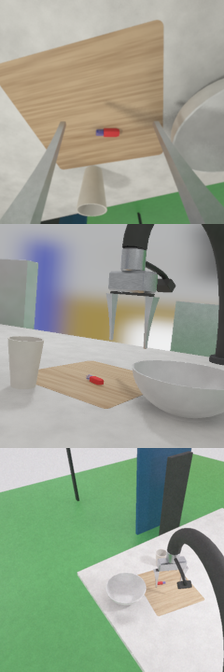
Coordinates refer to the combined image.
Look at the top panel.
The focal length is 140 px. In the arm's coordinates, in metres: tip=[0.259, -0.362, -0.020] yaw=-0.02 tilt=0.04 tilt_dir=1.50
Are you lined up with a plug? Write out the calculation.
Plug: at (108, 132)
Going straight down, the gripper lands at: (107, 92)
Error right in the picture: about 0.003 m
Error up in the picture: about -0.081 m
Picture right, in the arm's axes = (cos(yaw), sin(yaw)) = (cos(-0.02), sin(-0.02)) = (1.000, -0.020)
Picture up, in the arm's axes = (-sin(yaw), cos(yaw)) = (0.020, 1.000)
Move = error right * picture right + error up * picture up = 0.003 * (1.000, -0.020) + (-0.081) * (0.020, 1.000) = (0.001, -0.081) m
Target = tip + move = (0.259, -0.362) + (0.001, -0.081) = (0.260, -0.443) m
Length of the move = sqrt(0.001^2 + (-0.081)^2) = 0.081 m
Lined up (within 0.02 m)? 0.081 >= 0.02, so no
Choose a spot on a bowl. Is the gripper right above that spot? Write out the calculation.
Bowl: at (217, 126)
Going straight down, the gripper lands at: (107, 92)
Error right in the picture: about 0.216 m
Error up in the picture: about -0.072 m
Picture right, in the arm's axes = (cos(yaw), sin(yaw)) = (cos(-0.02), sin(-0.02)) = (1.000, -0.020)
Picture up, in the arm's axes = (-sin(yaw), cos(yaw)) = (0.020, 1.000)
Move = error right * picture right + error up * picture up = 0.216 * (1.000, -0.020) + (-0.072) * (0.020, 1.000) = (0.215, -0.076) m
Target = tip + move = (0.259, -0.362) + (0.215, -0.076) = (0.474, -0.438) m
Length of the move = sqrt(0.215^2 + (-0.076)^2) = 0.228 m
Lined up (within 0.02 m)? 0.228 >= 0.02, so no
